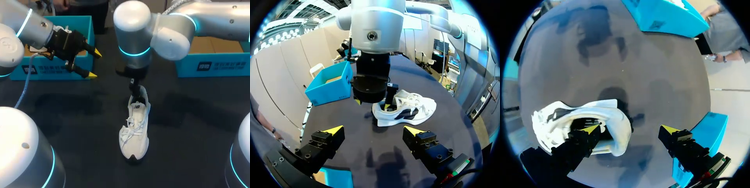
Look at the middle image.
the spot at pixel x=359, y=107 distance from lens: 17 inches
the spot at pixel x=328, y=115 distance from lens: 16 inches
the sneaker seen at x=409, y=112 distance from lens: 11 inches
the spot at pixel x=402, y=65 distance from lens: 29 inches
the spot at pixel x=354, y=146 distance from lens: 11 inches
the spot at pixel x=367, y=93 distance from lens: 6 inches
